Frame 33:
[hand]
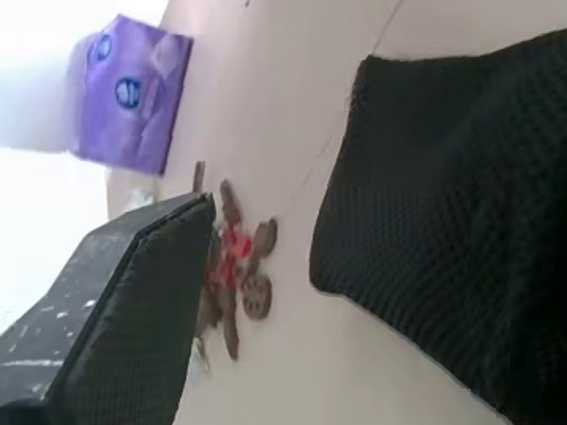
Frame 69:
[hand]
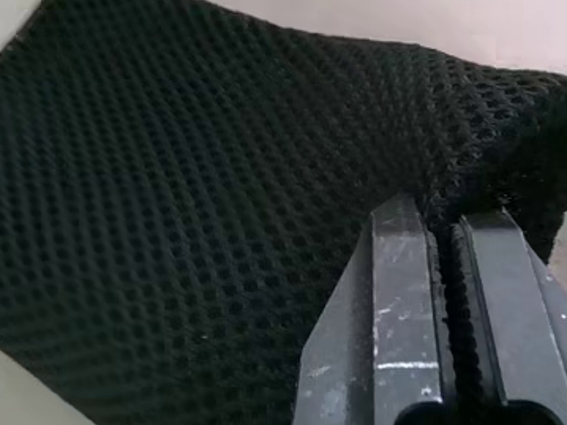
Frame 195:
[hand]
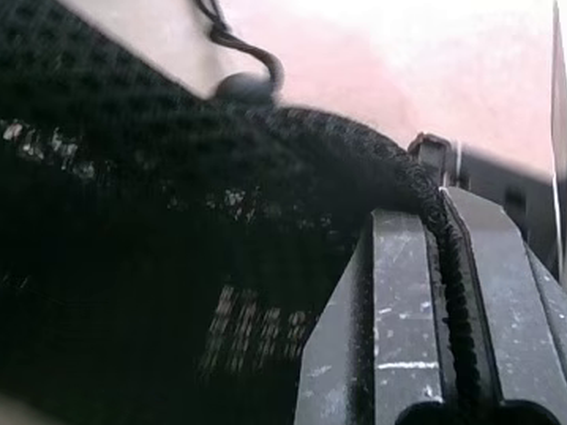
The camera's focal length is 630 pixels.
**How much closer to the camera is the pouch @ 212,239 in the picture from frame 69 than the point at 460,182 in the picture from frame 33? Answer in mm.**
38mm.

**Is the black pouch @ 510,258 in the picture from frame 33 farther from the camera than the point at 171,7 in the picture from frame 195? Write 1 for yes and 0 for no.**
0

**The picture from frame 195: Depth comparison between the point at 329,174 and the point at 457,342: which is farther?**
The point at 329,174.

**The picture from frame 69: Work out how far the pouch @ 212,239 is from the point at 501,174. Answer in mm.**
About 50mm.

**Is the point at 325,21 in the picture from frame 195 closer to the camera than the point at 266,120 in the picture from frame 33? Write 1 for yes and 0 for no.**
1

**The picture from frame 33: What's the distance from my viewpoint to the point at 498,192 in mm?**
About 133mm.

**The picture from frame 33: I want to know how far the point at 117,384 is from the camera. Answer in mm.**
About 70mm.

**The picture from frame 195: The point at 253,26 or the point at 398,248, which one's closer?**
The point at 398,248.

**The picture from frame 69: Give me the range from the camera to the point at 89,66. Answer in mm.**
About 137mm.

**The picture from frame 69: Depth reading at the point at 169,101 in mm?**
About 128mm.

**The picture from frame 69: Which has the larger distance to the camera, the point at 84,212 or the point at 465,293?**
The point at 84,212.

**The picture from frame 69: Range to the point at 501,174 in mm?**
About 85mm.

